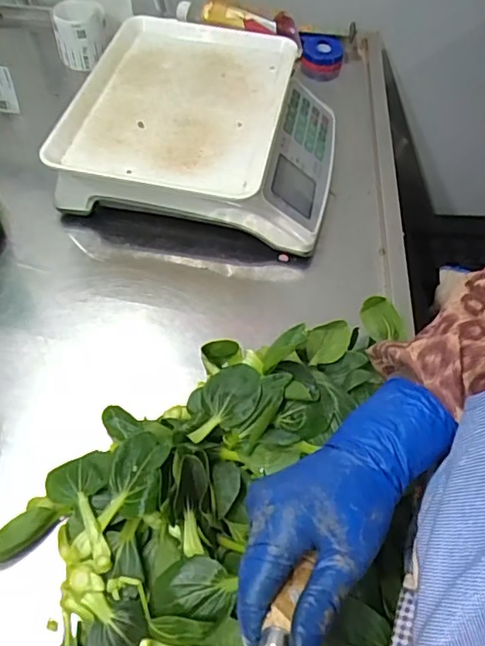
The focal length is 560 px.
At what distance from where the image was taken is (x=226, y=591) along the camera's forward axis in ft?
1.262

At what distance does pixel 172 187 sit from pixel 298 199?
13.4cm

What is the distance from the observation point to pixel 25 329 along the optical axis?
52.8cm

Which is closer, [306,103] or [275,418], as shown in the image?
[275,418]

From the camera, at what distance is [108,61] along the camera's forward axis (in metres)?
0.617

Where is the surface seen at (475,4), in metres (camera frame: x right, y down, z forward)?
(0.331, -0.453, 0.781)

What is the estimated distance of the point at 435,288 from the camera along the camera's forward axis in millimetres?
891

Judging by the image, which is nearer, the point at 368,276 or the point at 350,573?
the point at 350,573

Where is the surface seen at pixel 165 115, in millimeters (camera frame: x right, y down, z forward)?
(-81, -217, 584)

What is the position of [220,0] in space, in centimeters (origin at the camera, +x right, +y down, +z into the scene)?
(-2.9, -42.0, 72.1)

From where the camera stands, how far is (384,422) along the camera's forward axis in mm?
338

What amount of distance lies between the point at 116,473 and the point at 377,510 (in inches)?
8.10

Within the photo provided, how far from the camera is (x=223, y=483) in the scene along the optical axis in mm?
396

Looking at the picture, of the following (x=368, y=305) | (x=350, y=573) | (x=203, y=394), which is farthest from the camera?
(x=368, y=305)

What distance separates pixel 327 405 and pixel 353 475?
103 mm

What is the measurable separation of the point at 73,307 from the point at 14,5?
0.557m

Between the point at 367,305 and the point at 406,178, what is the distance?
604mm

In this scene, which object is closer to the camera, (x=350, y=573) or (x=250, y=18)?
(x=350, y=573)

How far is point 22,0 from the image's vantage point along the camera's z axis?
2.633ft

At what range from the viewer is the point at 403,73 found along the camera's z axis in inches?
32.82

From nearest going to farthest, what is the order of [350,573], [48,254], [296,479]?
1. [350,573]
2. [296,479]
3. [48,254]

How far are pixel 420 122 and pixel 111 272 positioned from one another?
651 millimetres

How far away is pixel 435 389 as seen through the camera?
336 mm
